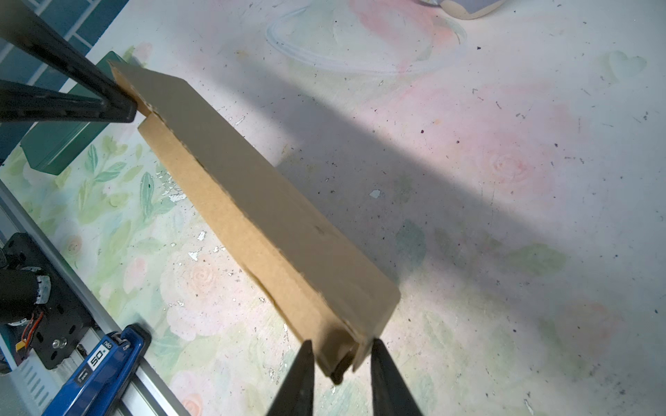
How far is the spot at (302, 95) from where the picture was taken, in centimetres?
Around 31.8 centimetres.

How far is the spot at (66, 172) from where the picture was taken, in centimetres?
Around 36.8 centimetres.

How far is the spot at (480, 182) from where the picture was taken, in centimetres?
Around 25.3 centimetres.

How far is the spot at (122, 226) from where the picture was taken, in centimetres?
Around 32.7 centimetres.

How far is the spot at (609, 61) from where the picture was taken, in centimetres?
Around 25.5 centimetres.

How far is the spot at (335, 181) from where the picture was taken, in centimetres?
Around 28.3 centimetres.

